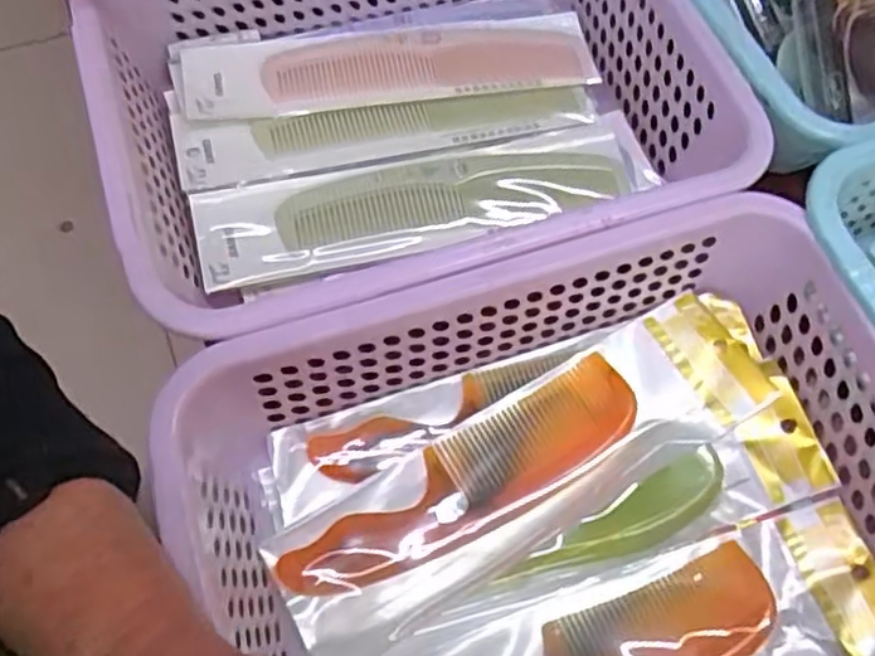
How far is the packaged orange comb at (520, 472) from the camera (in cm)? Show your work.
Opposite edges: (265, 557), (765, 390)
Real size ≈ 26.6 cm
Size in the image = √((765 - 265)² + (557 - 390)²) = 527 px
Focal length ≈ 790 px
Depth = focal length × real size / size in the image = 790 × 26.6 / 527 = 39.9 cm
